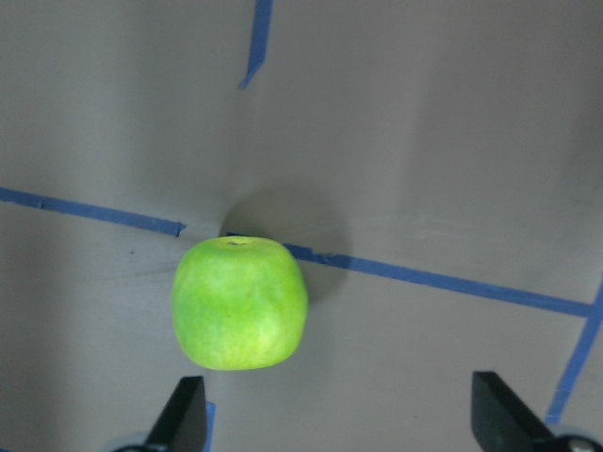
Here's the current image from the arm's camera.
1. Find: distance between gripper tips and the green apple.
8.8 cm
